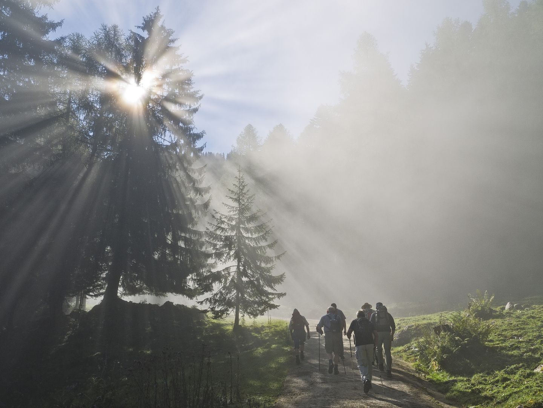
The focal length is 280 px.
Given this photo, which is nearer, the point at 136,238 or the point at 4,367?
the point at 4,367

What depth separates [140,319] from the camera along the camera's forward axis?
1402 centimetres

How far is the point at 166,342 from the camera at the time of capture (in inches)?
492

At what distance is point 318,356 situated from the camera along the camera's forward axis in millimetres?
10562

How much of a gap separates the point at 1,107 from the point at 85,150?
3.73 metres

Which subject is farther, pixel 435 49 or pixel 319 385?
pixel 435 49

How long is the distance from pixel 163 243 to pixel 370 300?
2070cm

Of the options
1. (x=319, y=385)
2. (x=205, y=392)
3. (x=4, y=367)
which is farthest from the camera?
(x=4, y=367)

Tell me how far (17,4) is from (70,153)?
7052 millimetres

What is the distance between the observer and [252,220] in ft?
56.6

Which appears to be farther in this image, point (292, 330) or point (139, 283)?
point (139, 283)

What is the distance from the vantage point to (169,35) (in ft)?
59.9

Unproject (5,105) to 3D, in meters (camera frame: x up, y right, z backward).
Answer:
(4.19, -11.31, -11.98)

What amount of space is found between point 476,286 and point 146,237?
23478 millimetres

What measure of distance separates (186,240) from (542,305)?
57.3 ft

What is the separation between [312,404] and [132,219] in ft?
39.7

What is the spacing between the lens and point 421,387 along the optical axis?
736 centimetres

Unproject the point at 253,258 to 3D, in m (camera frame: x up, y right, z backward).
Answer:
(-3.18, -1.05, -16.47)

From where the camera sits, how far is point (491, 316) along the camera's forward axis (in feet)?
39.1

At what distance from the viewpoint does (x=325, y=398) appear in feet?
20.2

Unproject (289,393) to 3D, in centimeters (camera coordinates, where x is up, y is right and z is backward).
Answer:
(-452, 44, -673)

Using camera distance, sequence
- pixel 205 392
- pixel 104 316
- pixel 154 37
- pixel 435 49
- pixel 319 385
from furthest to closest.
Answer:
pixel 435 49
pixel 154 37
pixel 104 316
pixel 319 385
pixel 205 392

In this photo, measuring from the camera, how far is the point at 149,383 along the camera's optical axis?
5098 millimetres
